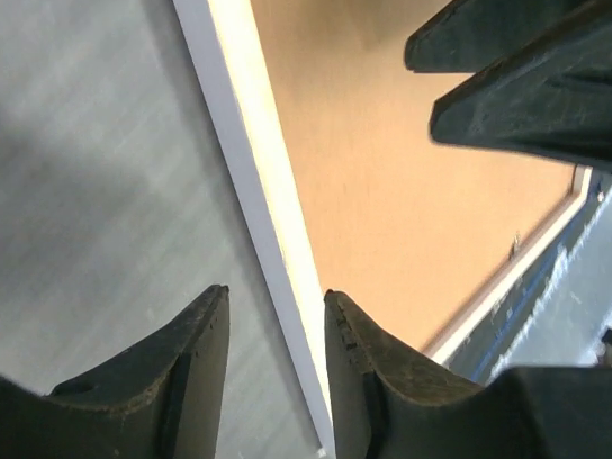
estimated depth of the spot at pixel [327, 330]: 0.128 m
the spot at pixel [541, 6] depth value: 0.179 m
camera distance difference the spot at pixel [317, 3] vs the spot at pixel [528, 53]: 0.046 m
